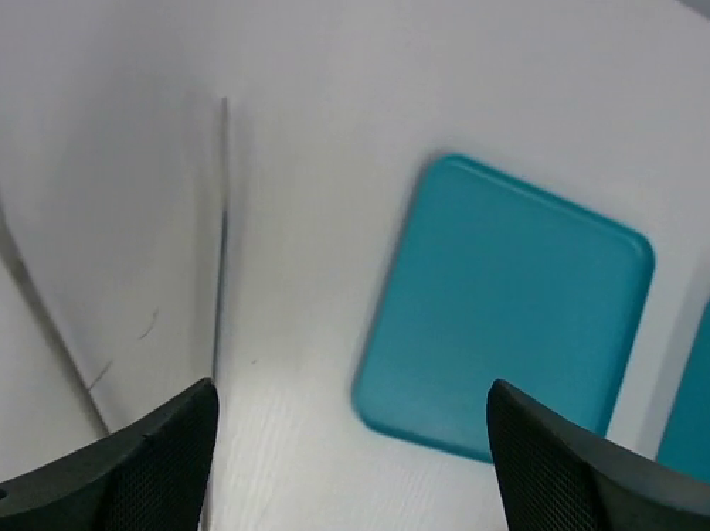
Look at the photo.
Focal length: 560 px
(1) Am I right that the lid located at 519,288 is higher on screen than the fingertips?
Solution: Yes.
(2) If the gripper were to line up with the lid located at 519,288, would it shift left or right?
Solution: Right.
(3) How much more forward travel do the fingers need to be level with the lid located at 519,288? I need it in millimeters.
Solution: 181 millimeters.
